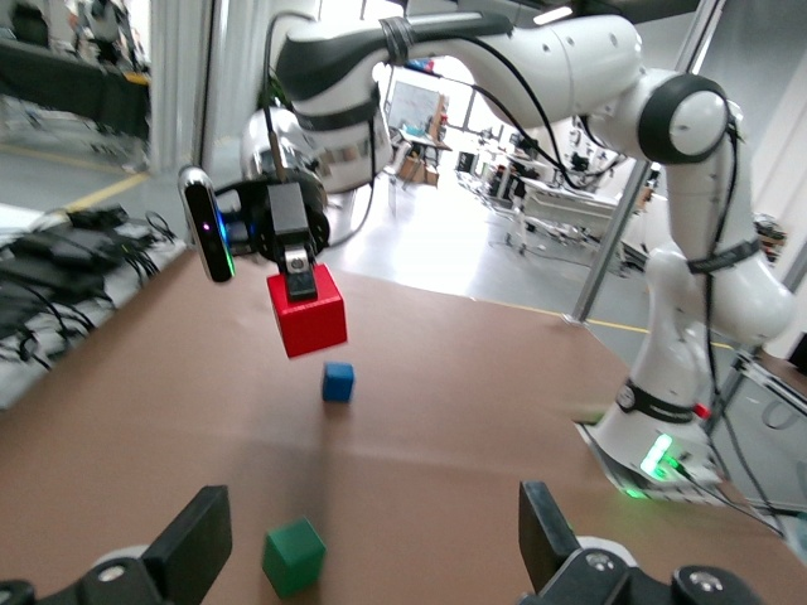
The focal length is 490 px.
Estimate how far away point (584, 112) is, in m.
0.58
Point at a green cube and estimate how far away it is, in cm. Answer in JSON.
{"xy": [294, 555], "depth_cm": 51.2}
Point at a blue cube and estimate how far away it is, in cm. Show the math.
Position in the image: (337, 380)
Opposite edges: (338, 362), (338, 402)
Span in the image = 402 - 362 = 40 px
Physical span ~ 7.2 cm
Depth = focal length * physical span / span in the image = 490 * 7.2 / 40 = 88.2 cm
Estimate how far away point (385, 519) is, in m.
0.66
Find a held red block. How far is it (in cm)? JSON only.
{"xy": [309, 316], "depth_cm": 36.7}
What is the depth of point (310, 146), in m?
0.52
